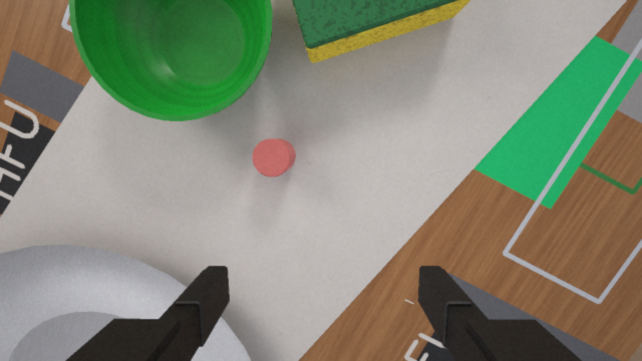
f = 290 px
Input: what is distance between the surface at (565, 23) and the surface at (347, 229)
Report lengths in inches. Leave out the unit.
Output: 7.2
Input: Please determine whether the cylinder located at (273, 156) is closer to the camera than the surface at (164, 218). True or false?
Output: true
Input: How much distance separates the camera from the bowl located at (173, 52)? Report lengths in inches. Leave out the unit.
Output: 7.2
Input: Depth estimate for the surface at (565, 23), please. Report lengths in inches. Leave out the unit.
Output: 6.9
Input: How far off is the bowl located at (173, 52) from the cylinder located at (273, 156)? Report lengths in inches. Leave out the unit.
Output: 3.7
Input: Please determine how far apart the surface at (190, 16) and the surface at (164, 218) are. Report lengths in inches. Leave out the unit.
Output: 5.2
